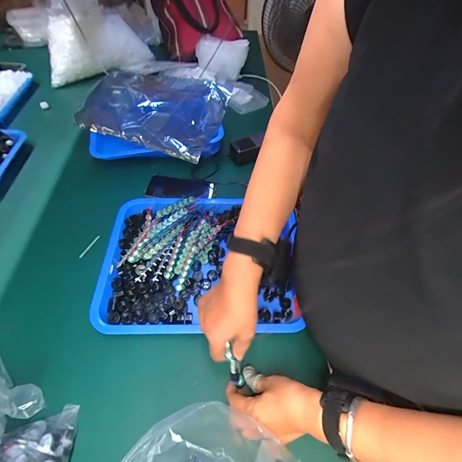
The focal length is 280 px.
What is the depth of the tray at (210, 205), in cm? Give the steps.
Edges: (89, 308), (299, 308)
Actual size: about 40.9 cm
Size in the image = 299 - 89 = 210 px
Distance from the camera = focal length * actual size / size in the image = 280 * 40.9 / 210 = 54.5 cm
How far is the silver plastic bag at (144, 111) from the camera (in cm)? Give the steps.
Edges: (91, 90), (218, 129)
Actual size: about 34.5 cm
Size in the image = sqrt((218 - 91)^2 + (129 - 90)^2) = 133 px
Distance from the camera = focal length * actual size / size in the image = 280 * 34.5 / 133 = 72.6 cm
